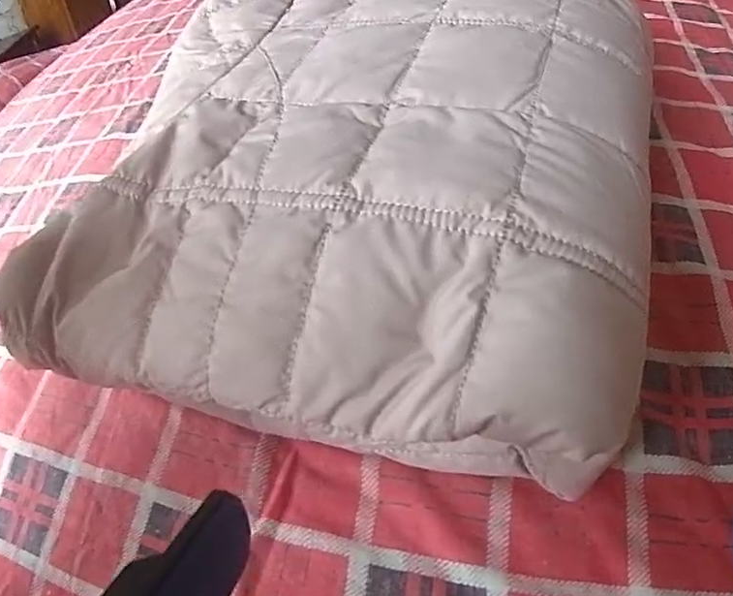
Question: Find a folded quilted jacket and give the pixel.
Answer: (386, 219)

